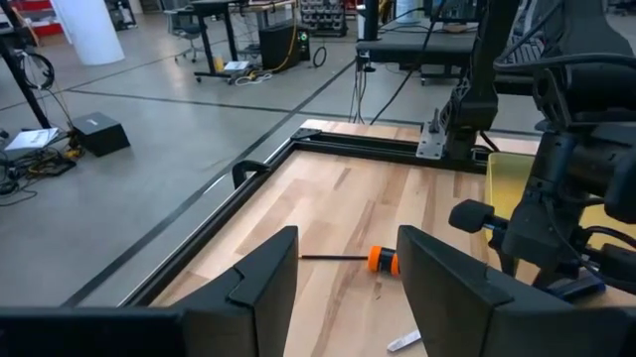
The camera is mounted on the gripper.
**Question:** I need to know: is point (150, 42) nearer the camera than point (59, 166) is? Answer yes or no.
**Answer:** no

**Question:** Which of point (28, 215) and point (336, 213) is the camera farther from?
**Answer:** point (28, 215)

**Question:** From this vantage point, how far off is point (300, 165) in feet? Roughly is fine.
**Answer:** about 2 feet

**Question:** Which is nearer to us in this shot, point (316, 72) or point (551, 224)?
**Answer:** point (551, 224)

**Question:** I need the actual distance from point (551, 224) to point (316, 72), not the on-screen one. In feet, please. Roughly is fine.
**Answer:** about 14 feet

